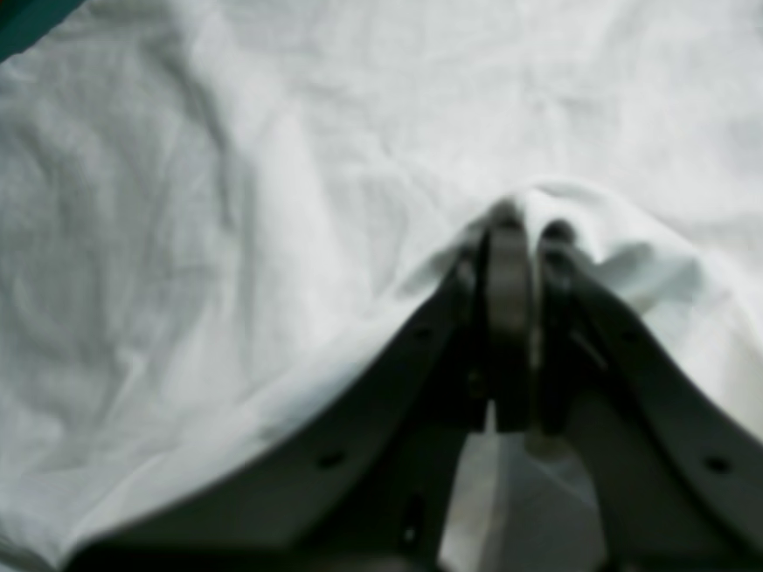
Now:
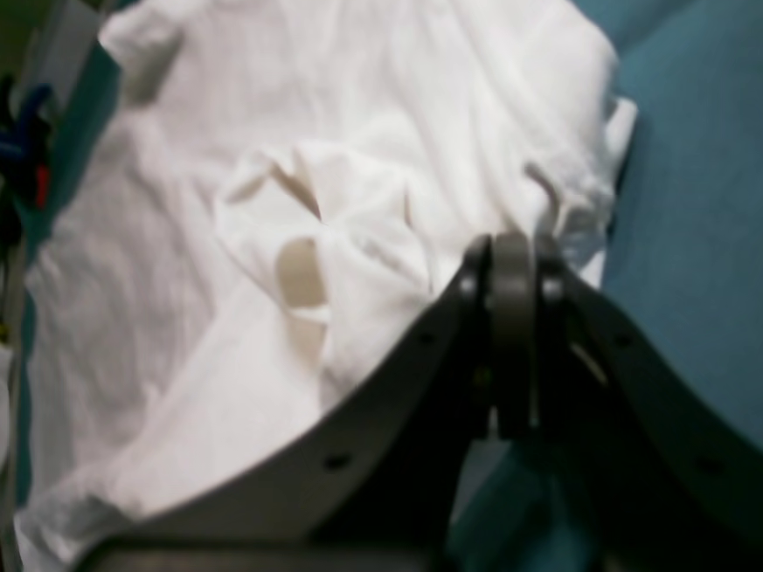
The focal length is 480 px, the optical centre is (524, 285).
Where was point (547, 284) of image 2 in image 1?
on the gripper
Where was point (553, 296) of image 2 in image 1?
on the gripper
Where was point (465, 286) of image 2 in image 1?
on the gripper
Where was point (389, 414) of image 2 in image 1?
on the gripper
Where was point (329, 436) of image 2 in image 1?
on the gripper
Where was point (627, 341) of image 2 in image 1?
on the gripper
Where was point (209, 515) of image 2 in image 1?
on the gripper
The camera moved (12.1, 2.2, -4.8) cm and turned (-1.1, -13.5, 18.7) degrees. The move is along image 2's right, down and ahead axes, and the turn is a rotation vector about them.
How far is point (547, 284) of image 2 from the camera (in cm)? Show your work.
In image 1: it moves with the camera, so can't triangulate
Depth ≈ 9.8 cm
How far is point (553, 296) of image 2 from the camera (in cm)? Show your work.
In image 1: it moves with the camera, so can't triangulate
Depth ≈ 9.6 cm
